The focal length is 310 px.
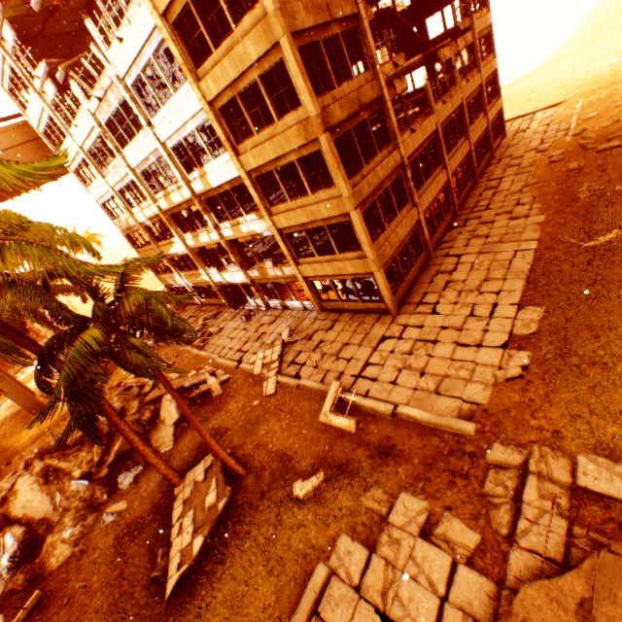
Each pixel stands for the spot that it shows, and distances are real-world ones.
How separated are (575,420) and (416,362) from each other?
5181 mm

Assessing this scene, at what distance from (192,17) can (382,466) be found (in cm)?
1975

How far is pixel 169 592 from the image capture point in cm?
943

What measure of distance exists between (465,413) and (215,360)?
48.3 ft

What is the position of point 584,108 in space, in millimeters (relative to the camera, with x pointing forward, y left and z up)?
(25203, -22171, 16421)

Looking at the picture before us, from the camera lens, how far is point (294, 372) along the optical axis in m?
15.4

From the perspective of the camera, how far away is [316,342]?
16.5 metres

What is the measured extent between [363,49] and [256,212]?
27.5ft

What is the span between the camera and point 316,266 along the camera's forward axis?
642 inches

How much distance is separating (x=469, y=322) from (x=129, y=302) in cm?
1227

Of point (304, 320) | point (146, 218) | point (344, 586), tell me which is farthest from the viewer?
point (146, 218)

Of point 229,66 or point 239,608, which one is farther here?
point 229,66

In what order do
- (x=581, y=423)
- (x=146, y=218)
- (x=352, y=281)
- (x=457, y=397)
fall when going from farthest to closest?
(x=146, y=218)
(x=352, y=281)
(x=457, y=397)
(x=581, y=423)

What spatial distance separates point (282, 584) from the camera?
7.92 meters

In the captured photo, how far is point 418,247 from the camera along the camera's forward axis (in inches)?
704

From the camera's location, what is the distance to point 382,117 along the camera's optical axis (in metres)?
14.2

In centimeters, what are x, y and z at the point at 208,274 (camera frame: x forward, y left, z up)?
(2412, 795, 283)

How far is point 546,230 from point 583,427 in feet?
37.3

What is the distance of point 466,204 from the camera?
70.0 feet

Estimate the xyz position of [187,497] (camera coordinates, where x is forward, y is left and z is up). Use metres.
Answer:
(11.70, 4.66, -7.00)

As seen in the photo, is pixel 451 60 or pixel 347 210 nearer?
pixel 347 210

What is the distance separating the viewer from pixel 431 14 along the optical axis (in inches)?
1019
